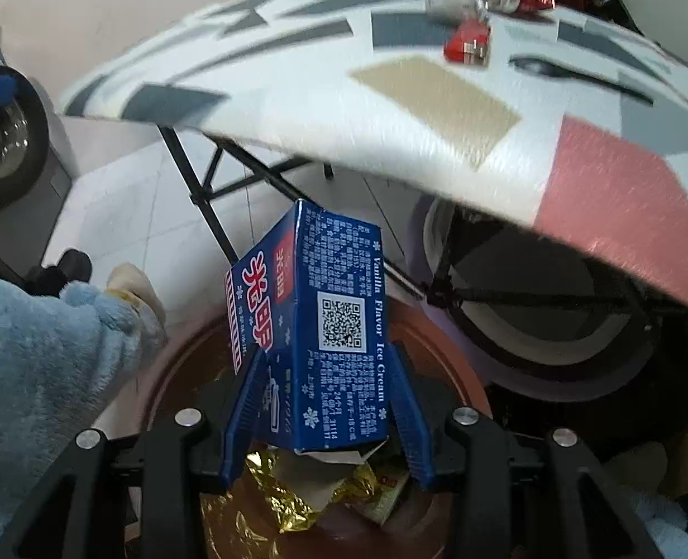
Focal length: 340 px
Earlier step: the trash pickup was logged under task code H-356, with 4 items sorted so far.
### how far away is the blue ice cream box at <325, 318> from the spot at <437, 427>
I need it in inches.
Best guess: 2.0in.

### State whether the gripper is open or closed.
The gripper is closed around the item it holds.

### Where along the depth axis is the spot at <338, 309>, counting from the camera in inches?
I'd say 4.5in.

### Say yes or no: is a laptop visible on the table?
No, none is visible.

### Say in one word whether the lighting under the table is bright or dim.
Dim

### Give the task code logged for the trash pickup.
Task code H-356

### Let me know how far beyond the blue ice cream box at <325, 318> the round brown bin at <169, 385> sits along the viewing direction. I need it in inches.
The round brown bin at <169, 385> sits 5.2in further back.

